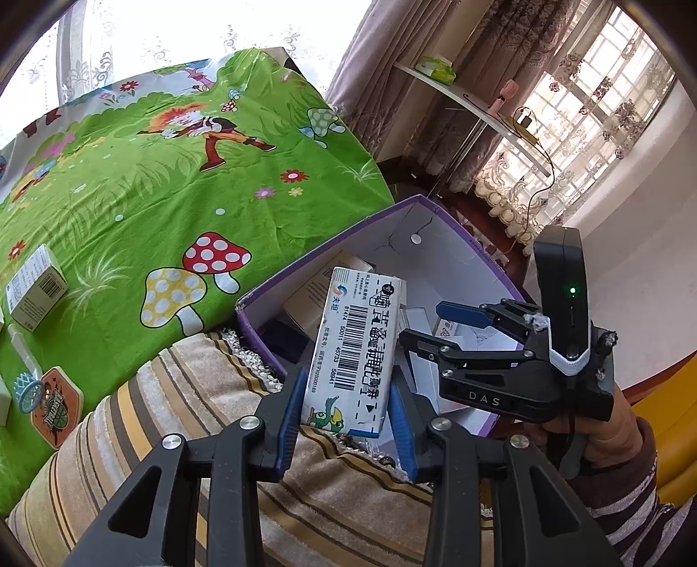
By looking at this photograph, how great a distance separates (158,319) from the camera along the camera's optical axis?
0.178 meters

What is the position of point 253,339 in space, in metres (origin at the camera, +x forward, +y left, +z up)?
(0.192, 0.068, -0.028)

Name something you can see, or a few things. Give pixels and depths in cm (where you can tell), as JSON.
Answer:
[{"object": "white barcode carton", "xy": [355, 349], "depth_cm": 10.7}, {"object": "purple box", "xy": [314, 257], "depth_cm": 25.3}, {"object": "green cartoon tablecloth", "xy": [153, 175], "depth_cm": 24.2}, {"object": "basketball-hoop toy", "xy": [28, 388]}, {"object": "small carton", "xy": [37, 288]}, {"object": "striped cushion", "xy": [183, 419], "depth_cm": 11.0}]

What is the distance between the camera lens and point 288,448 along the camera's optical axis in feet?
0.248

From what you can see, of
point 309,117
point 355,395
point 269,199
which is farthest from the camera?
point 309,117

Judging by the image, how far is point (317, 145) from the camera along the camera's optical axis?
334mm

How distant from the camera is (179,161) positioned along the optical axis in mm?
264

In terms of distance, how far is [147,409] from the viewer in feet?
0.353

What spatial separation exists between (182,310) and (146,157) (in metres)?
0.255

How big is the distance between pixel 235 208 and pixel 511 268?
1.649 metres

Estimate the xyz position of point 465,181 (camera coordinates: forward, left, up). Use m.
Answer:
(1.430, -0.757, 0.748)

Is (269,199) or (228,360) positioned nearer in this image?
(228,360)

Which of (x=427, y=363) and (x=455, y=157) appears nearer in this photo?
(x=427, y=363)

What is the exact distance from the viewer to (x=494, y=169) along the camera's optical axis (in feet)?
4.335

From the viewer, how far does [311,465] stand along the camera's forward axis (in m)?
0.114

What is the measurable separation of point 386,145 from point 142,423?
4.979ft

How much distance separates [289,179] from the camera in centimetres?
29.9

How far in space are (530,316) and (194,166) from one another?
0.392 m
